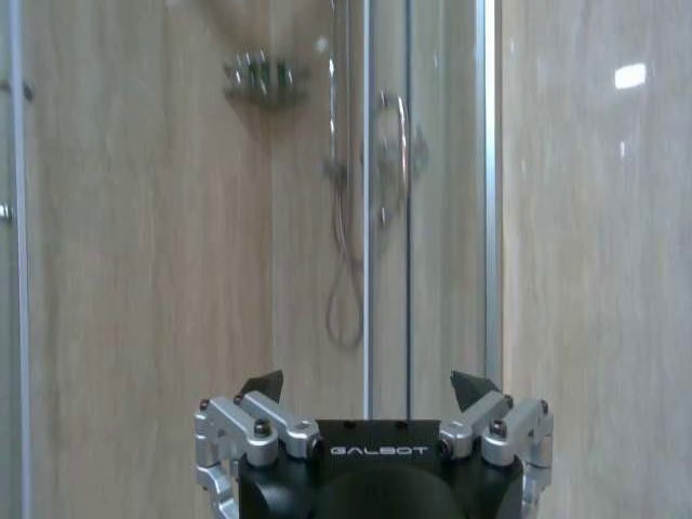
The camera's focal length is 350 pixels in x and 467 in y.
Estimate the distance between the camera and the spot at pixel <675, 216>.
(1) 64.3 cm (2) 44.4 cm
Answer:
1
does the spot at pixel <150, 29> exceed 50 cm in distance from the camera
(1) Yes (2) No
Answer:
1
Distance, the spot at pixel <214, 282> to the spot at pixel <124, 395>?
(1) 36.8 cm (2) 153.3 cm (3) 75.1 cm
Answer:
1
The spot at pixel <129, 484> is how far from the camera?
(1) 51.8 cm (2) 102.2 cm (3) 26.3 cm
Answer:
2
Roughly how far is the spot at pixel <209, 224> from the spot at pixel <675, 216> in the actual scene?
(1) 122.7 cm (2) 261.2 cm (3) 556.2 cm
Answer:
1
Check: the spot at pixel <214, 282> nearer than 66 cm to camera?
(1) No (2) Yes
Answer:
1
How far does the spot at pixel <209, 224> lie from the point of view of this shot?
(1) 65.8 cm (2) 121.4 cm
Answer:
2
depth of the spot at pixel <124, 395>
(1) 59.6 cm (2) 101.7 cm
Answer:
2
